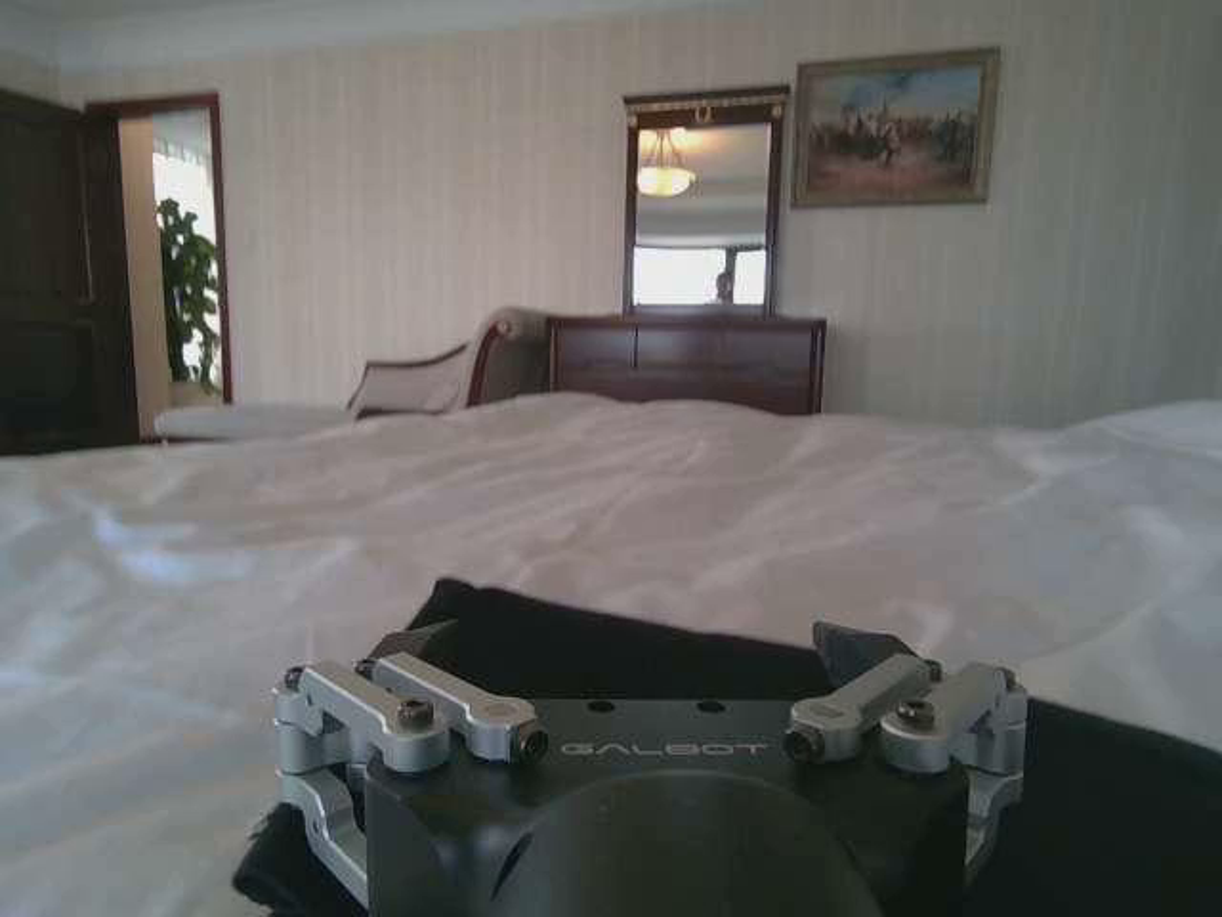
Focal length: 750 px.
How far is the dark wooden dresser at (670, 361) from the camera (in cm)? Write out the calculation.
Real size ≈ 113.0 cm
Edge pixels: (551, 357), (822, 367)
Apparent size = sqrt((822 - 551)^2 + (367 - 357)^2) = 271 px
Depth = focal length * real size / apparent size = 750 * 113.0 / 271 = 312.7 cm
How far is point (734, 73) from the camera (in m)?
3.344
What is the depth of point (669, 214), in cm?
347.6
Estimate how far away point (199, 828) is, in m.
0.213
